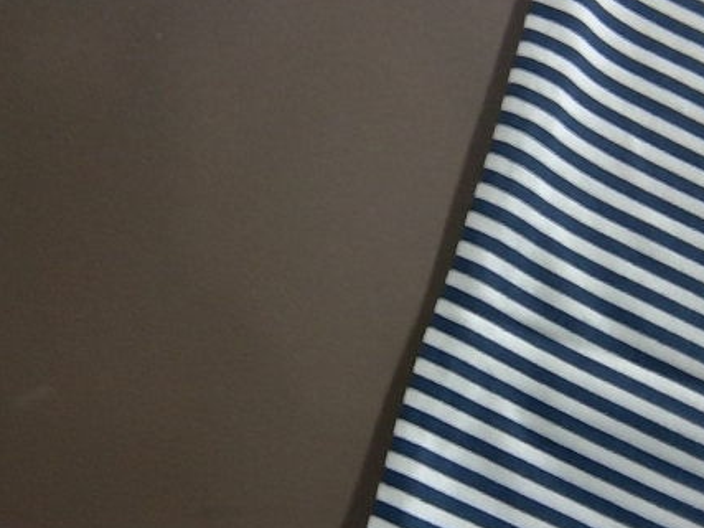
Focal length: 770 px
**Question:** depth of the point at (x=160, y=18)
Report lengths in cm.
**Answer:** It's about 16.7 centimetres away.

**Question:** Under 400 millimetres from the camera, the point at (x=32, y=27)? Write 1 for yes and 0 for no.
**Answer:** 1

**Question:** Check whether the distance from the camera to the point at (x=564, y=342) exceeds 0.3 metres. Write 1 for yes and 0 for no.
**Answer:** 0

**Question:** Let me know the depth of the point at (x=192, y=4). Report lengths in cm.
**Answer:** I'd estimate 16.7 centimetres.

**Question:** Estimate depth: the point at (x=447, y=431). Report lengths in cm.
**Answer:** Somewhere near 16.0 centimetres.

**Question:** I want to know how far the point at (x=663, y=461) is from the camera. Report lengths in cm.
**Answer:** Roughly 16.2 centimetres from the viewpoint.

